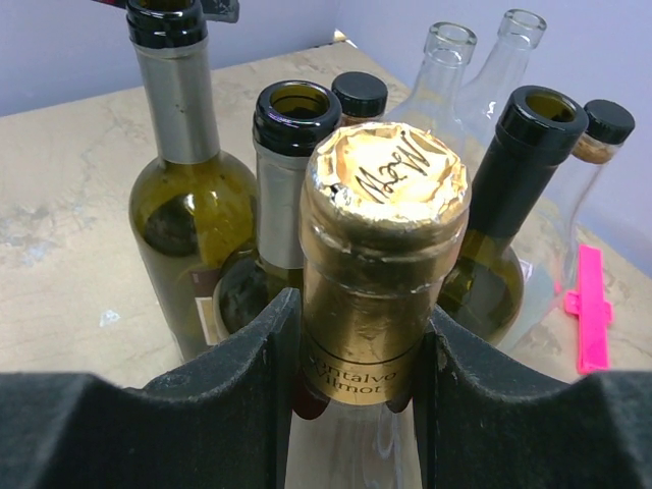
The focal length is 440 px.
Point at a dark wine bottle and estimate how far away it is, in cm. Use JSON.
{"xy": [543, 119], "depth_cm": 15.2}
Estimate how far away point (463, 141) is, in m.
0.322
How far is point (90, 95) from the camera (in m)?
0.619
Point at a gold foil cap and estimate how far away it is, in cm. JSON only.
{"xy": [384, 201], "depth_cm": 7.8}
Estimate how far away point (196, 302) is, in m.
0.256
